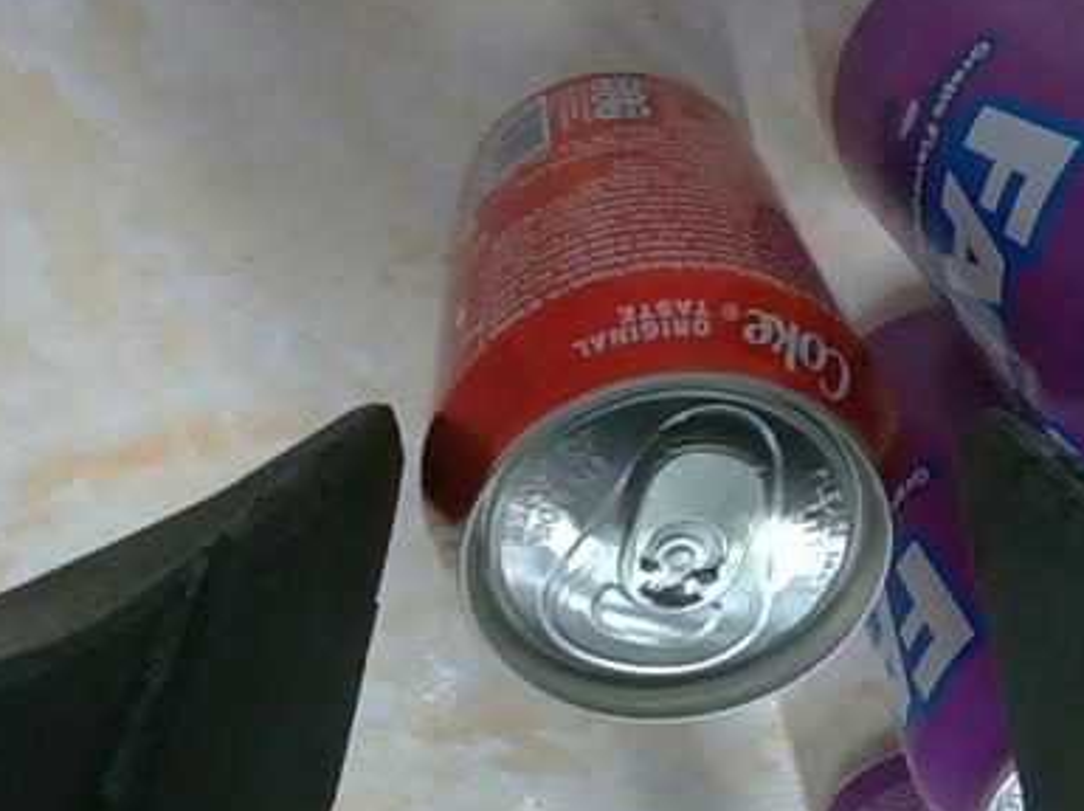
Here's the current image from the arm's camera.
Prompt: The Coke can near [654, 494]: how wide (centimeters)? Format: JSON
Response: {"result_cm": 5.8}

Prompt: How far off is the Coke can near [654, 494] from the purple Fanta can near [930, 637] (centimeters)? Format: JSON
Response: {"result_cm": 7.6}

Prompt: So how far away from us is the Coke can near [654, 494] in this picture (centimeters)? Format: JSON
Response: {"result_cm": 13.0}

